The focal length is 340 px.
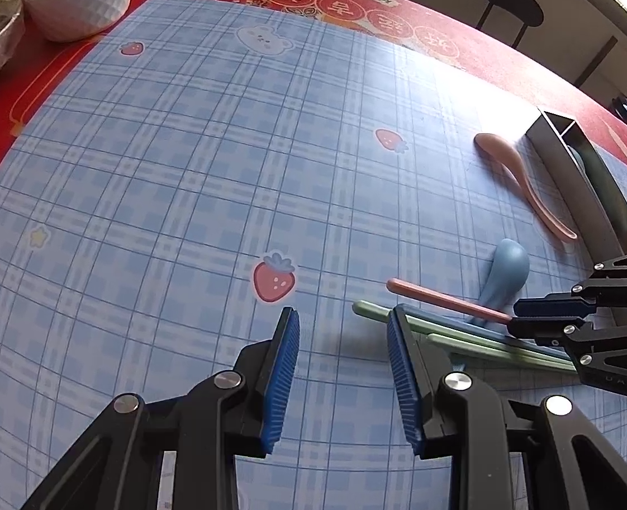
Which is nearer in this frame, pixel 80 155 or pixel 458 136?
pixel 80 155

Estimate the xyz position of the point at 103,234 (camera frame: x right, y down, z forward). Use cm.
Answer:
(-13.1, -1.0, 18.5)

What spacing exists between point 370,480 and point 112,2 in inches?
17.89

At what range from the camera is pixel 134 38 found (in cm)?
26.7

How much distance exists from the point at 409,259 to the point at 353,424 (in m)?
0.114

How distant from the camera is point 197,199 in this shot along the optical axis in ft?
0.690

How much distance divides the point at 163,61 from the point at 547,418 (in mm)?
351

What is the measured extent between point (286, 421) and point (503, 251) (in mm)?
191

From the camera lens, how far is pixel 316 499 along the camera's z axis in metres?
0.150

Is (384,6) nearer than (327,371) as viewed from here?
No

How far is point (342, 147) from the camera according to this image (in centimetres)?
25.6

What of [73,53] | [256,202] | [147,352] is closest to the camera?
[147,352]

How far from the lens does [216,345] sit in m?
0.177

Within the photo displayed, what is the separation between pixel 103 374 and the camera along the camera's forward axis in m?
0.153

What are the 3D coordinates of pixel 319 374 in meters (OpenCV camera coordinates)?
(0.002, 0.066, 0.182)

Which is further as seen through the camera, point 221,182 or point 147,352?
point 221,182

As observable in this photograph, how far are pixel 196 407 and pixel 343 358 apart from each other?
0.129 m

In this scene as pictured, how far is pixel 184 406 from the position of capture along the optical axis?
0.070 metres

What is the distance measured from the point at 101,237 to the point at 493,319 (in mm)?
256

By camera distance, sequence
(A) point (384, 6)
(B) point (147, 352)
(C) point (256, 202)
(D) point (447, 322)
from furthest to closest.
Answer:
(A) point (384, 6) → (C) point (256, 202) → (D) point (447, 322) → (B) point (147, 352)

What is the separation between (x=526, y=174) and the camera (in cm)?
28.2

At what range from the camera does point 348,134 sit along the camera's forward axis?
0.868 feet

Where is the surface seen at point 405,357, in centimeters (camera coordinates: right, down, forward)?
(2.5, 2.9, 9.2)
